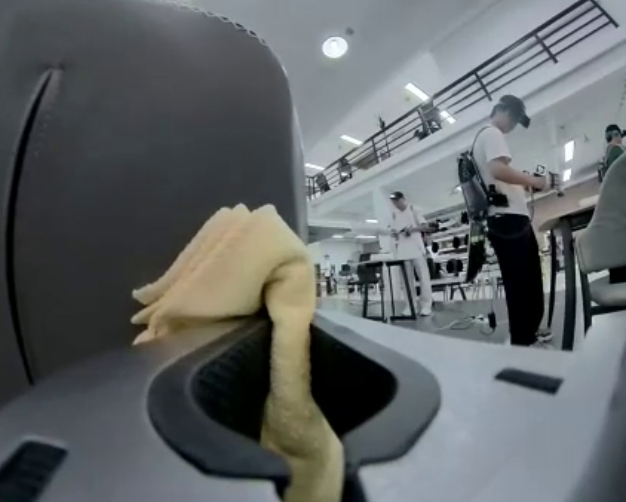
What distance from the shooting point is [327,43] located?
3.29 meters

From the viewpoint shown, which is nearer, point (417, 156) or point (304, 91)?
point (417, 156)

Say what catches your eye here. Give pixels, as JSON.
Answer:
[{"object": "yellow cloth", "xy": [244, 274]}]

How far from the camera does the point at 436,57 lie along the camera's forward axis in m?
3.49

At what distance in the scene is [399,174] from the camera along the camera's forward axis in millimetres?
4148

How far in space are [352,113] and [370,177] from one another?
3206 millimetres

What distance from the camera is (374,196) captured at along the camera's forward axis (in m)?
4.71

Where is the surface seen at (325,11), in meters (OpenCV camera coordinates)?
(0.433, -5.000, 3.114)

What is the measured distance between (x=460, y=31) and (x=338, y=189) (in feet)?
15.25

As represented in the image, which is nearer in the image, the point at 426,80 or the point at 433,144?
the point at 433,144

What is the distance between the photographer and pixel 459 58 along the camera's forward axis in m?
3.21

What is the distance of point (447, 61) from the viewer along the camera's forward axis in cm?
339.8

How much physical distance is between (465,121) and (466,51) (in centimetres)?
208.3

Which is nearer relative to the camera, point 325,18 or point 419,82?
point 325,18

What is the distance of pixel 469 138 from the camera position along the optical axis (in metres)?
2.97

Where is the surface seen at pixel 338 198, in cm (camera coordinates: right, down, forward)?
(68.6, -134.3, 566.7)

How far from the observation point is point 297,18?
326.3 centimetres

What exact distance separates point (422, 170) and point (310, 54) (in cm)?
399.4
